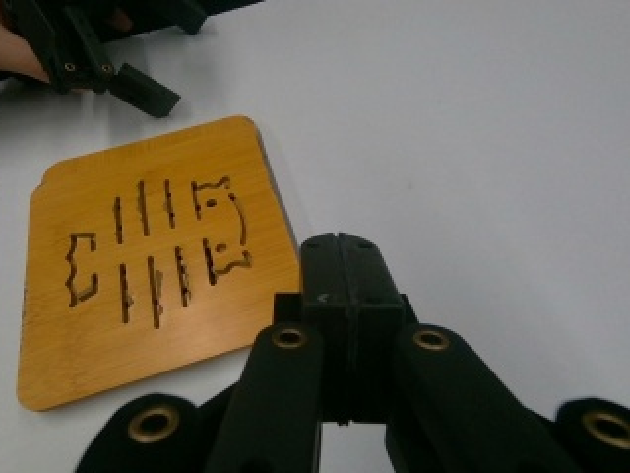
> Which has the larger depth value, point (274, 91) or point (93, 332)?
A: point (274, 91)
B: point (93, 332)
A
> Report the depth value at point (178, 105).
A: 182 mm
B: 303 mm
B
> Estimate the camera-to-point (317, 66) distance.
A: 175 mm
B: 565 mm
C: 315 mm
C
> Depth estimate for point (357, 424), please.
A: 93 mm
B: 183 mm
B
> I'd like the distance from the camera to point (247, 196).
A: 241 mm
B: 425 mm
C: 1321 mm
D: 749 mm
A
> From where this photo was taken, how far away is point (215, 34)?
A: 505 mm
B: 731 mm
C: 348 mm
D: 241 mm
C
